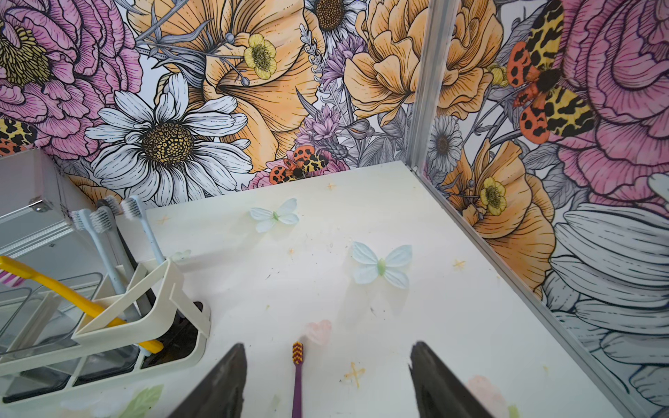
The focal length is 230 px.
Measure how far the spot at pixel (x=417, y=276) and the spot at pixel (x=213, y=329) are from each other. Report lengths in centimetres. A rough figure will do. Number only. 32
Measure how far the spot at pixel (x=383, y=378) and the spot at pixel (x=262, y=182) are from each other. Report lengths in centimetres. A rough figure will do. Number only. 48
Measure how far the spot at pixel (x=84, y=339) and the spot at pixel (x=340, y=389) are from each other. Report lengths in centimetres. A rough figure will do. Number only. 27
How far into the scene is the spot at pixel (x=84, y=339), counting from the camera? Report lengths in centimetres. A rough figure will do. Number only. 23
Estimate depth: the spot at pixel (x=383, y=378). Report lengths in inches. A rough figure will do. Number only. 11
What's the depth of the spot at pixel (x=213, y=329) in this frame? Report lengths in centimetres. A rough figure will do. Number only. 34
